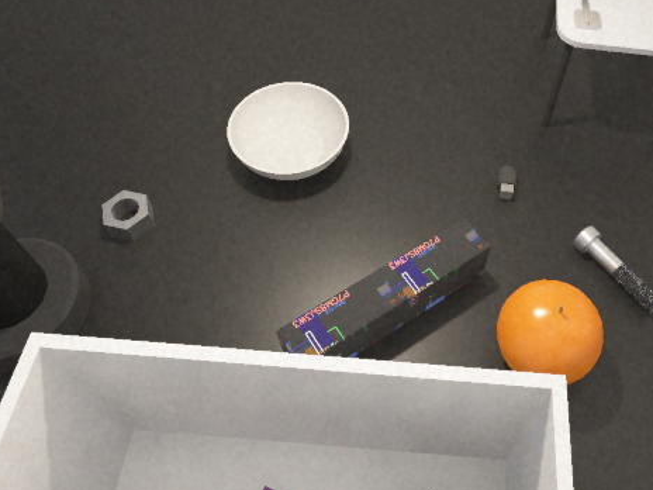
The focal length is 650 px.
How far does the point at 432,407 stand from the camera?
1.335ft

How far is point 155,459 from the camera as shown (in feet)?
1.72

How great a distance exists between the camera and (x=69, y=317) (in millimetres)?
563

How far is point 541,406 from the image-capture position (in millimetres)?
380

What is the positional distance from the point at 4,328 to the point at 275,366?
11.07 inches

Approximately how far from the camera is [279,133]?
0.68m

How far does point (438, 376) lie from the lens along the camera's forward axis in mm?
363

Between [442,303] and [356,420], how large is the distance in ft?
0.52

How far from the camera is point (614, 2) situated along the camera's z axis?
56.2cm

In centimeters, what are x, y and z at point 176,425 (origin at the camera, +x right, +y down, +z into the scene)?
(-10.7, 13.1, 51.3)

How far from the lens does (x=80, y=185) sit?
2.177ft

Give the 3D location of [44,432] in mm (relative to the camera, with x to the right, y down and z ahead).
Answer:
(-158, 106, 409)

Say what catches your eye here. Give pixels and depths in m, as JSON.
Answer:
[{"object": "key", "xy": [586, 14], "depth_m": 0.551}, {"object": "bowl", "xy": [289, 130], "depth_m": 0.676}, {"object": "plug", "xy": [507, 182], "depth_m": 0.606}]
